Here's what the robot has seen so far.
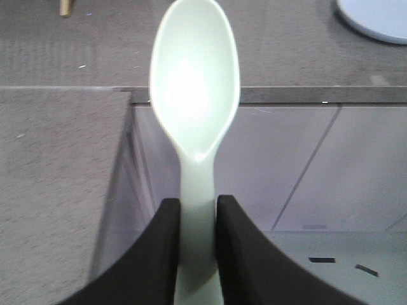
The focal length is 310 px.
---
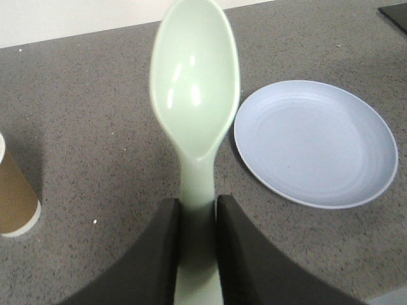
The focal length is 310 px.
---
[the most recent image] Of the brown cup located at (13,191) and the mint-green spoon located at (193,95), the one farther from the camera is the brown cup.
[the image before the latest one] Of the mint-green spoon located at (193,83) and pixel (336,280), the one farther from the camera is pixel (336,280).
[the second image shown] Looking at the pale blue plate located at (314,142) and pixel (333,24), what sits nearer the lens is the pale blue plate located at (314,142).
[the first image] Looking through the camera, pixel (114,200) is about 44.5 cm away.
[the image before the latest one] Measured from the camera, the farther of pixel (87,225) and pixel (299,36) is pixel (299,36).
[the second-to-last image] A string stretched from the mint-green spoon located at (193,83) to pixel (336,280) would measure 117.5 cm.
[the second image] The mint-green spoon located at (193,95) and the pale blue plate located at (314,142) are 38.6 cm apart.
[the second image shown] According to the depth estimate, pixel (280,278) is 6.8 cm from the camera.
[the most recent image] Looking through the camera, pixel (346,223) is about 39.5 cm away.
